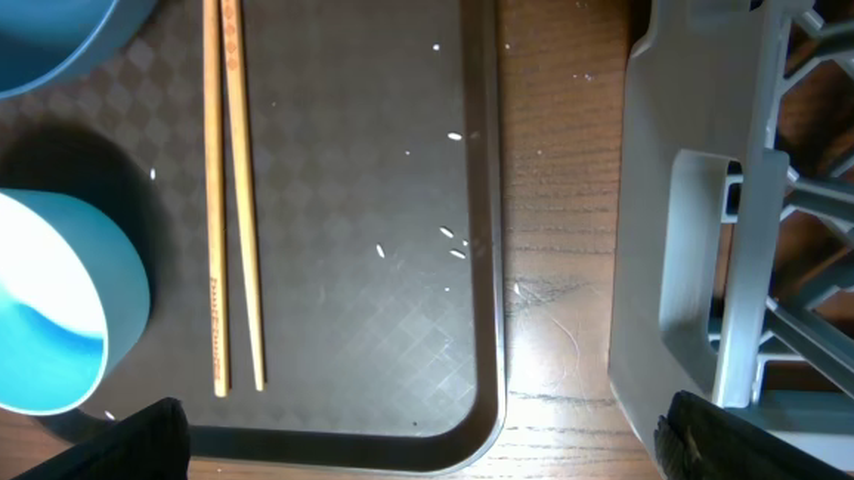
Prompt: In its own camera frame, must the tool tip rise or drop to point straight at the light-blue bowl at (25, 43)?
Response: up

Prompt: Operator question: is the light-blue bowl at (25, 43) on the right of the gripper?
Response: nope

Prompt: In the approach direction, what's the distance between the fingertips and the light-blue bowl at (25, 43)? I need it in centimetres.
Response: 17.9 centimeters

